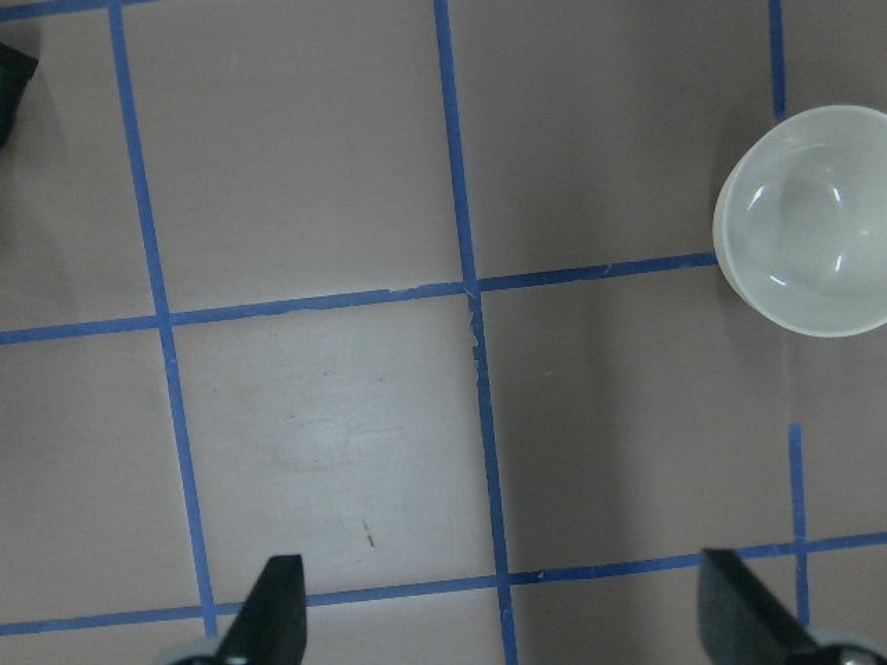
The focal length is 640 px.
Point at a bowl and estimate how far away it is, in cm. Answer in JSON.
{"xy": [801, 201], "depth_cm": 48.7}
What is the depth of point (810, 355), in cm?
50.1
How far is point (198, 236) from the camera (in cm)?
49.0
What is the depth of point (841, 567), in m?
0.520
